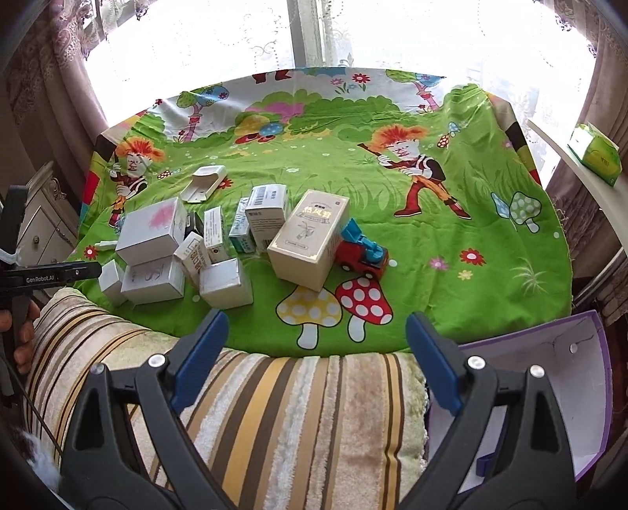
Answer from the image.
Camera distance of point 410,361? A rough figure will do. Answer: 17cm
is the striped cushion at 298,396 behind the green cartoon cloth at 451,235 depth-wise Answer: no
need distance the green cartoon cloth at 451,235 to the red toy truck at 362,253
A rough figure will do. Answer: 13cm
Which has the larger depth value, point 300,113 or the tall beige carton at 308,239? Answer: point 300,113
Check whether the distance from the camera to the red toy truck at 362,253 exceeds 10cm. Answer: yes
Depth estimate for point 345,350, please. A rough figure will do. Answer: 21cm
Could you check which is nearer to the camera, point 473,338 or point 318,369? Answer: point 318,369
Please tell me the depth of point 210,352 as seen from the camera. A rough figure will do. Answer: 8cm
